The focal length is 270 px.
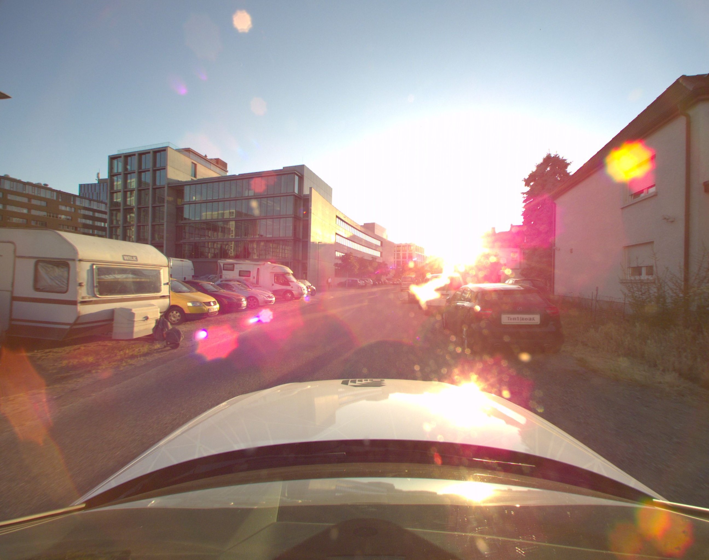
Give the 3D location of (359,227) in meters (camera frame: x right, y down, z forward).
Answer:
(-0.14, -12.82, 67.16)

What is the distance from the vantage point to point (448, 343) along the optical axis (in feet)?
21.4

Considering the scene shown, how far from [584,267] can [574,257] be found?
3.57 feet

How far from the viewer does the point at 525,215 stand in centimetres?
1923

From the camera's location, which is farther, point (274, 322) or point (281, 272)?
point (281, 272)

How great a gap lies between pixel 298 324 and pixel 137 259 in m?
4.85

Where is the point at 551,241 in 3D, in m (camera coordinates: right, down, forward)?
(12.72, -2.40, 17.63)

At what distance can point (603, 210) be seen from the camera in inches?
417

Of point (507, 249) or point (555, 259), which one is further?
point (507, 249)

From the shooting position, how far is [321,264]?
45.1 metres

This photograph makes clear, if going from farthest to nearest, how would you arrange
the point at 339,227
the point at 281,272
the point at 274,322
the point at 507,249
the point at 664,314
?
the point at 339,227, the point at 507,249, the point at 281,272, the point at 274,322, the point at 664,314

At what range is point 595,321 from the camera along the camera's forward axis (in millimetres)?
8276

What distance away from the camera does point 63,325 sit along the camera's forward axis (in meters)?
4.85

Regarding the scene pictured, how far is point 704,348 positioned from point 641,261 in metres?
5.65

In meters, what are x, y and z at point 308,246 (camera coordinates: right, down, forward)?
(-7.78, -4.74, 40.34)

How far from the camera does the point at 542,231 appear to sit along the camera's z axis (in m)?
18.1

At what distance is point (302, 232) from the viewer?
43.5 metres

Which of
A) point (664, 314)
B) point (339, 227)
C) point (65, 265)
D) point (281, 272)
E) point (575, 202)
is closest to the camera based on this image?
point (65, 265)

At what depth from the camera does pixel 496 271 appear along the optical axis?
100 feet

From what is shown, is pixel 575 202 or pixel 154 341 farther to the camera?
pixel 575 202

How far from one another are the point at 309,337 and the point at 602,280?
1166cm

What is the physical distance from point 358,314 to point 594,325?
26.5ft

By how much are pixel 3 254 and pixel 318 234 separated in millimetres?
38817
